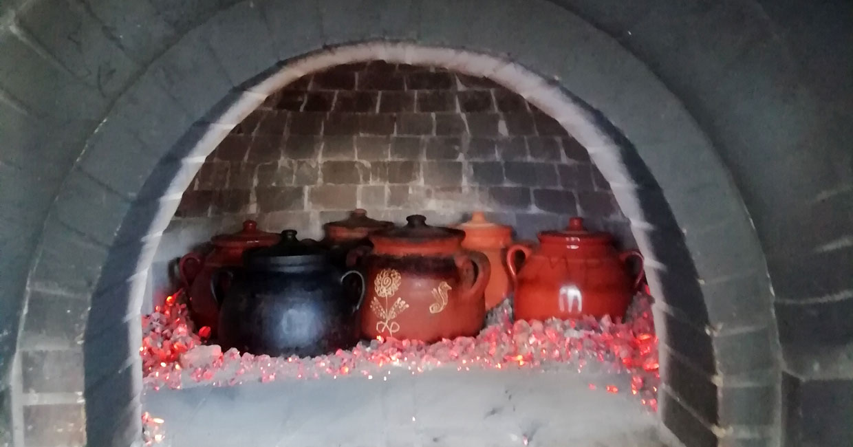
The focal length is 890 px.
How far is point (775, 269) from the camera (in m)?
1.233
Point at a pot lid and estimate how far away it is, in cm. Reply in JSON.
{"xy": [418, 232], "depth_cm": 182.0}
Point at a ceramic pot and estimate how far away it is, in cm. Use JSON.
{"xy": [290, 301], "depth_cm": 170.0}
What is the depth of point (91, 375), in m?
1.249
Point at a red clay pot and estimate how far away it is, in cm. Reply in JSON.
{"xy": [423, 283], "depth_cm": 178.5}
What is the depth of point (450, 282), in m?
1.797
